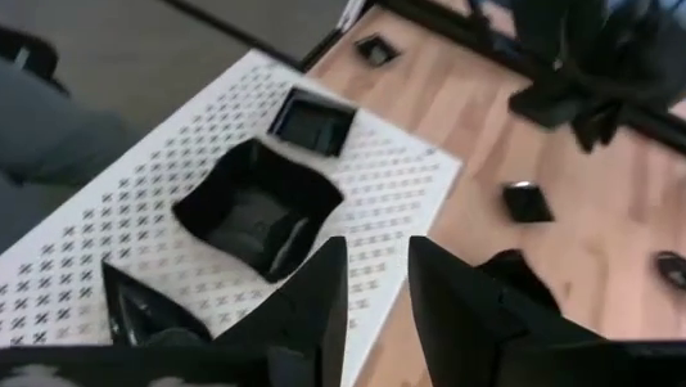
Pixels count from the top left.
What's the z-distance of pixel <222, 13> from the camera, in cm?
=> 209.5
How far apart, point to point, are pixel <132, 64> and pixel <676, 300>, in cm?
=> 195.2
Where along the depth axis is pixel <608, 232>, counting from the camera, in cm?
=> 56.8
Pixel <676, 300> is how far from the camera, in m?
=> 0.525
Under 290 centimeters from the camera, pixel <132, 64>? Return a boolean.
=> true
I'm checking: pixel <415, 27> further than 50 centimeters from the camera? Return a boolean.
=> true
